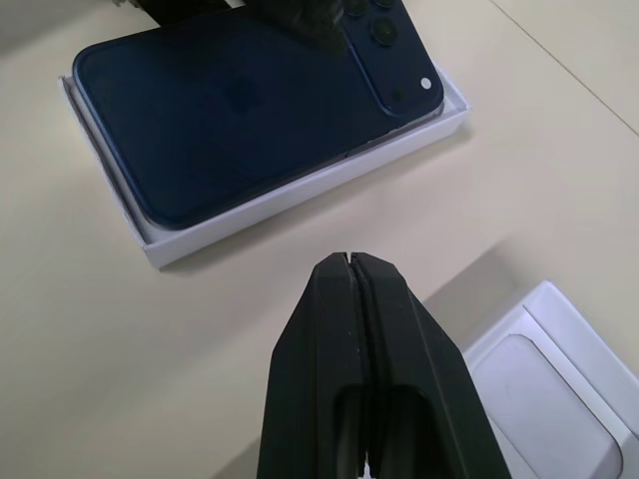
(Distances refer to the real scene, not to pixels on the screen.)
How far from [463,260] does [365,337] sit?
0.125 m

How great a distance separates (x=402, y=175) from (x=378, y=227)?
0.104 feet

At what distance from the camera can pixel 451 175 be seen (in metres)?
0.196

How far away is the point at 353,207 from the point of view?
0.180 metres

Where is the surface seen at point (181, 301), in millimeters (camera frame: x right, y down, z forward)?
(-51, 24, 151)

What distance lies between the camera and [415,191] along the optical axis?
18.9cm

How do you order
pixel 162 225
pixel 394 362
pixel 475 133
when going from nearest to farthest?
pixel 394 362
pixel 162 225
pixel 475 133

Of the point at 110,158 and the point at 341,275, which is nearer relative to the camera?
the point at 341,275

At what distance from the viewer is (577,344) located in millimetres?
162

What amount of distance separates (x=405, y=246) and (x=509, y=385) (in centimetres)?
7.0

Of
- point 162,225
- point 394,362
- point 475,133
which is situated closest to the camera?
point 394,362

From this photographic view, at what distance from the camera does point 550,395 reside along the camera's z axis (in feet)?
0.518

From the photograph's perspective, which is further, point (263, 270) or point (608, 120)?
point (608, 120)

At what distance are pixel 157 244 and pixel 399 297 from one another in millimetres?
103

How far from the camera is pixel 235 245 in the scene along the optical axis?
0.163 meters

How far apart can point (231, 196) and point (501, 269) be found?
12.4 cm

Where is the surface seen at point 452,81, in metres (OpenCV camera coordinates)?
(0.077, -0.089, 0.219)

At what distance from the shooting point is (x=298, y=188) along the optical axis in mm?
166

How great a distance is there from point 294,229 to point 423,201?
6.5cm

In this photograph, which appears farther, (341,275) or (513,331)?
(513,331)

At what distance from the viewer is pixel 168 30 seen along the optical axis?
15.7cm

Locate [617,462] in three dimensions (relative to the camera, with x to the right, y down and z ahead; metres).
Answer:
(0.118, 0.087, 0.152)

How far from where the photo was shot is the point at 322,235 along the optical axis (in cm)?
17.2
